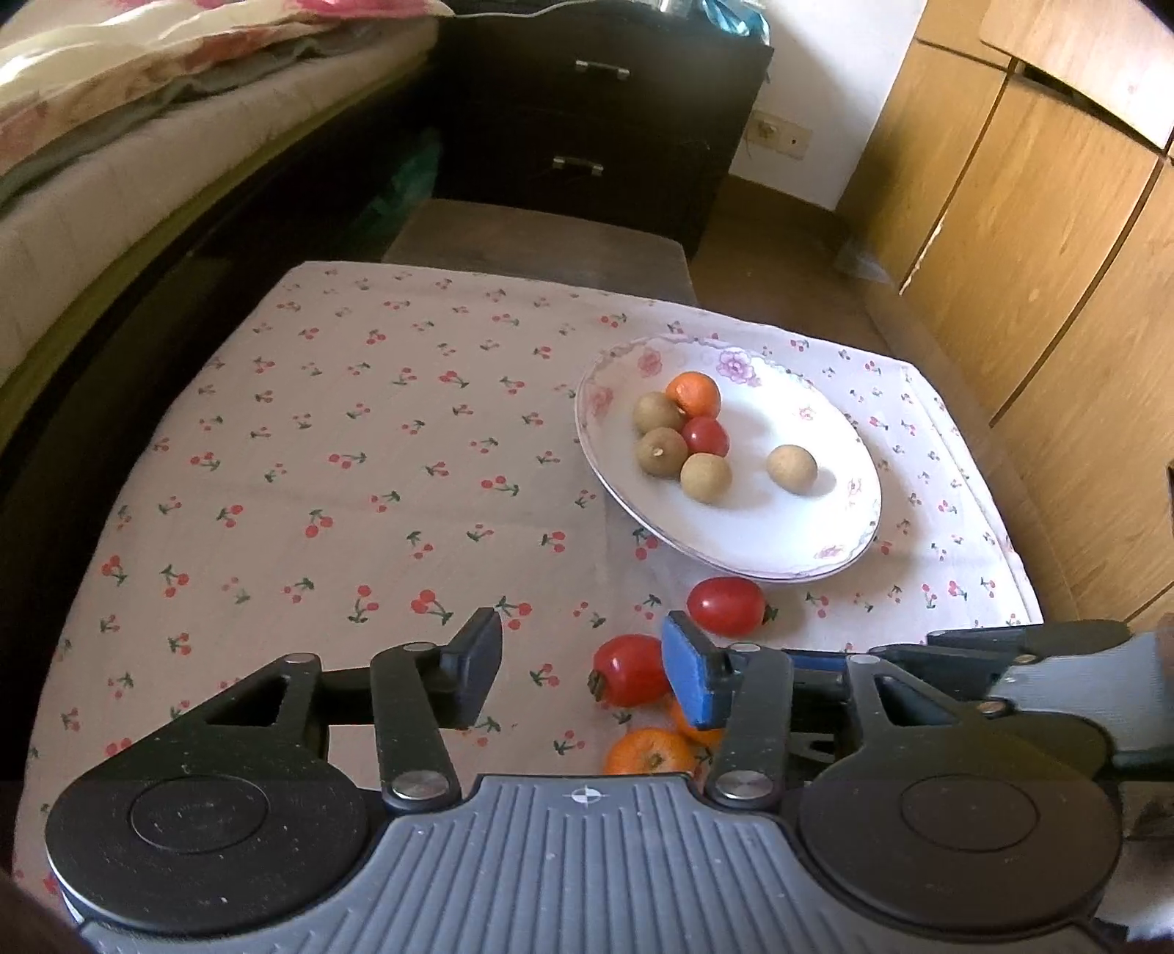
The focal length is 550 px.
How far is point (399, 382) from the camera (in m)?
0.314
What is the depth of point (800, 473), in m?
0.298
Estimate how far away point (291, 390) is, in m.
0.289
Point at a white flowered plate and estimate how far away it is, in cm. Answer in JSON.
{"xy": [772, 534], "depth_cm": 29.2}
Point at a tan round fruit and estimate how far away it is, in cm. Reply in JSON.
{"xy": [706, 475], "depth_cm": 28.0}
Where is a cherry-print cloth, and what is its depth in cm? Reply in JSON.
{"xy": [373, 468], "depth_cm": 26.8}
